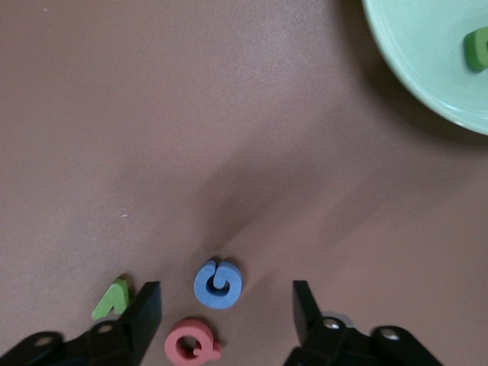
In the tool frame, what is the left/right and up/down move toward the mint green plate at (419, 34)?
Move the gripper 0.112 metres to the right and 0.145 metres up.
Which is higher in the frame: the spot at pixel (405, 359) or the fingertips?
The fingertips are higher in the frame.
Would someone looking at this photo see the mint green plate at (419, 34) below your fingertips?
No.
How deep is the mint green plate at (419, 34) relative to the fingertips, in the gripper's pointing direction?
0.022 metres more.
